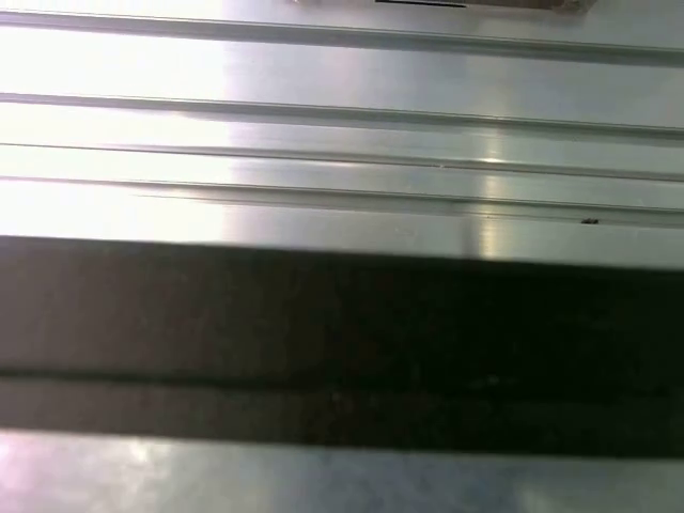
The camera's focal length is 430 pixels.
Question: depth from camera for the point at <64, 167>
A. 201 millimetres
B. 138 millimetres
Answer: A.

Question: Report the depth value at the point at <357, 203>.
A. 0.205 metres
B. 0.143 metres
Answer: A.

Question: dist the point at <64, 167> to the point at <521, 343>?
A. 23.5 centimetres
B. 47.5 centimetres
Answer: A.

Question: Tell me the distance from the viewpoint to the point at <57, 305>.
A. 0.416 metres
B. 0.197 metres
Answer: B.

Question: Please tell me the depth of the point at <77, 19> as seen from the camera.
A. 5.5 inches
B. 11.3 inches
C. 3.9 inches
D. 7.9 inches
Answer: D.

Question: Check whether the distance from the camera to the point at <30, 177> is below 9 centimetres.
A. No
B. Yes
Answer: A.

